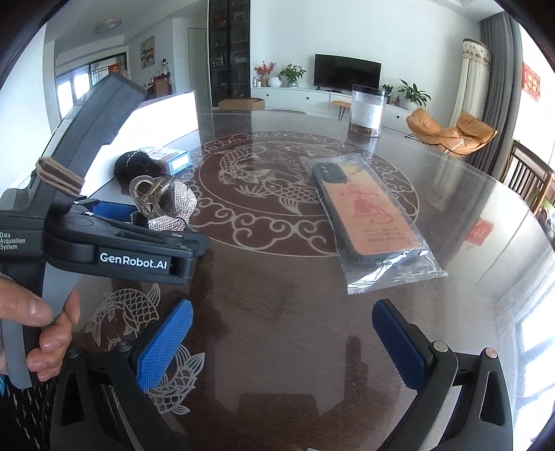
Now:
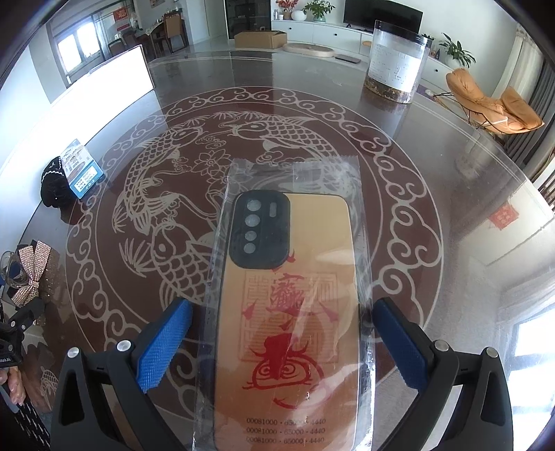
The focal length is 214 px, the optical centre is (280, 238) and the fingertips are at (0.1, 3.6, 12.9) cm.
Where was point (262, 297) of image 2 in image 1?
[344, 190]
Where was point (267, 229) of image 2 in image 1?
[334, 173]
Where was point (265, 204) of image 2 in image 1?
[329, 167]
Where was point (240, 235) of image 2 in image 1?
[323, 174]
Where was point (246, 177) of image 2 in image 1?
[310, 163]
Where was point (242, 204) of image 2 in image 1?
[319, 166]
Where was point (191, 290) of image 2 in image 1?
[300, 198]
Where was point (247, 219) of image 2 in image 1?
[323, 170]
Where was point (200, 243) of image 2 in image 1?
[296, 183]
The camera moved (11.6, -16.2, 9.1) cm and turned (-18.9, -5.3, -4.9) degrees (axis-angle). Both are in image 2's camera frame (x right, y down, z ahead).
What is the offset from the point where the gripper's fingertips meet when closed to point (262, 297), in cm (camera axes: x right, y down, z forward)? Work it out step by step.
Same point in image 1: (344, 190)
Lens distortion: small
With the camera's turn undone = (344, 190) rotated by (18.9, 5.3, 4.9) degrees = (385, 111)
Parallax in y = 111 - 297 = -186 px
Pixels from centre = 111 - 238 = -127 px
Depth = (focal length · move down - pixels from centre · move ahead) / parallax = (214 · (-16.2) - (-127) · 9.1) / (-186) = (-3466.8 - (-1155.7)) / (-186) = -2311.1 / (-186) = 12.4 cm
Right of the camera = (x - centre x) · depth / focal length = (262 - 280) · 12.4 / 214 = -1.0 cm
Down from the camera = (y - centre y) · depth / focal length = (297 - 238) · 12.4 / 214 = 3.4 cm
Offset = (right, down, depth) - fingertips = (-1.0, 3.4, 12.4) - (0.1, 3.6, 12.9) = (-1.1, -0.2, -0.5) cm
Between the fingers? yes
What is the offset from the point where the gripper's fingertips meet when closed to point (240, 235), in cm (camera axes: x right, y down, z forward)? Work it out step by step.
Same point in image 1: (323, 174)
Lens distortion: small
With the camera's turn undone = (323, 174) rotated by (18.9, 5.3, 4.9) degrees = (364, 88)
Parallax in y = 88 - 235 = -147 px
Pixels from centre = 88 - 238 = -150 px
Depth = (focal length · move down - pixels from centre · move ahead) / parallax = (214 · (-16.2) - (-150) · 9.1) / (-147) = (-3466.8 - (-1365)) / (-147) = -2101.8 / (-147) = 14.3 cm
Right of the camera = (x - centre x) · depth / focal length = (240 - 280) · 14.3 / 214 = -2.7 cm
Down from the camera = (y - centre y) · depth / focal length = (235 - 238) · 14.3 / 214 = -0.2 cm
Offset = (right, down, depth) - fingertips = (-2.7, -0.2, 14.3) - (0.1, 3.6, 12.9) = (-2.8, -3.8, 1.4) cm
Between the fingers? no
